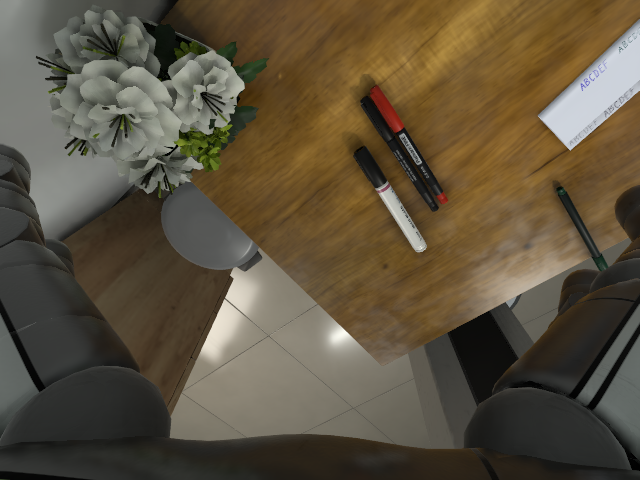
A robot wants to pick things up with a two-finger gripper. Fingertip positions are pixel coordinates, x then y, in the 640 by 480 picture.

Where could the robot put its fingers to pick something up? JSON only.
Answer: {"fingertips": [[377, 209], [407, 191]]}

